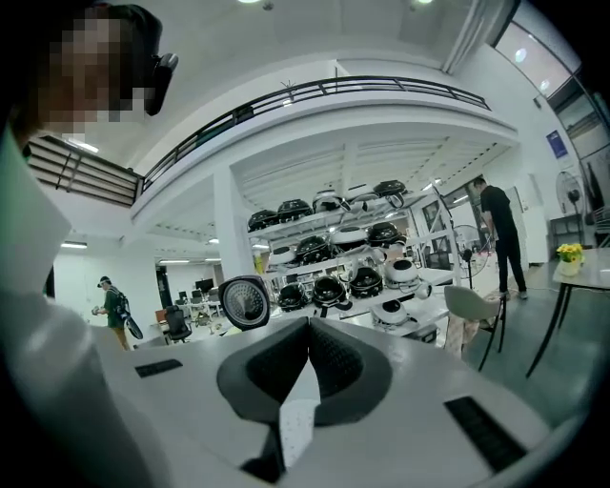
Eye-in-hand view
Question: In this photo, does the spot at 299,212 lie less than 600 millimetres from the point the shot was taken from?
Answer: No

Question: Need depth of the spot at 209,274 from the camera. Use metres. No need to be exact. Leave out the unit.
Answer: 5.88

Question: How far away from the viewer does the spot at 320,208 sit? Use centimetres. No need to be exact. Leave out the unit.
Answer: 127

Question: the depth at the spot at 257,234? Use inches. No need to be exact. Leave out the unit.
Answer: 52

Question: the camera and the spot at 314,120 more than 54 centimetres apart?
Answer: Yes

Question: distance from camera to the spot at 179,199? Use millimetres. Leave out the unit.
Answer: 1538

